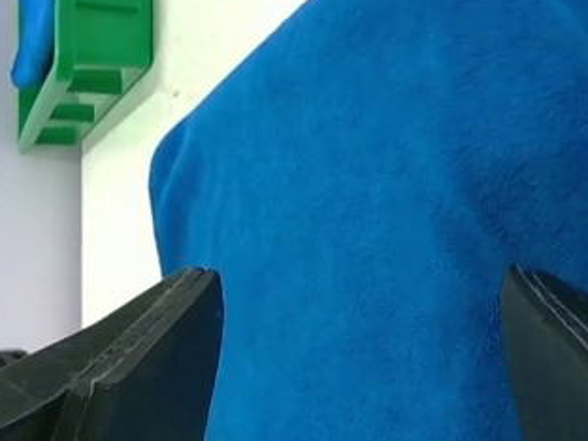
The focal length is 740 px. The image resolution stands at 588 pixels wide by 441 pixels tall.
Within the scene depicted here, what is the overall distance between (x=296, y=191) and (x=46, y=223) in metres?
0.652

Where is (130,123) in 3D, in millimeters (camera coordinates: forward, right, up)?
(574, -123, 74)

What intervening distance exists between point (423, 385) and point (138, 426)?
0.095 m

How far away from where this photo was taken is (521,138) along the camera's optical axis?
0.140m

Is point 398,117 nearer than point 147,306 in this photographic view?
No

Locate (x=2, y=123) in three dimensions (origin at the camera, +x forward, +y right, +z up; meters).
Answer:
(0.823, -0.312, 0.106)

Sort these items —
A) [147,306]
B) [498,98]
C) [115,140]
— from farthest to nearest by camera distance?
[115,140] > [498,98] > [147,306]

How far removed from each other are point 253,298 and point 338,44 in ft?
0.364

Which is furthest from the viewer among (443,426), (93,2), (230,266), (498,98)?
(93,2)

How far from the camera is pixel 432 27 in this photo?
164mm

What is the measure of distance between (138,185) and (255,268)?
0.287 metres

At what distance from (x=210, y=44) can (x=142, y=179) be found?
0.173 m

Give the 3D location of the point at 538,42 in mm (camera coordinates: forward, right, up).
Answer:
(134, 46, 33)

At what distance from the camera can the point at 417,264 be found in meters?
0.179

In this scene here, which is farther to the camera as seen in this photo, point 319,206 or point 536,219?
point 319,206

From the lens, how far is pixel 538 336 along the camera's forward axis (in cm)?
11.7

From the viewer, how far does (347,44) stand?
0.662 feet

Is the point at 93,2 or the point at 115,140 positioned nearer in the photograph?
the point at 93,2

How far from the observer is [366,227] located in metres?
0.200

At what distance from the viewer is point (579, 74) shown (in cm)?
12.6

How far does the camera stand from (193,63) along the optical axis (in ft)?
1.364

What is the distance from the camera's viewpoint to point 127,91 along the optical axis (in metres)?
0.581

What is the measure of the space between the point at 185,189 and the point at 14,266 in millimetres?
539
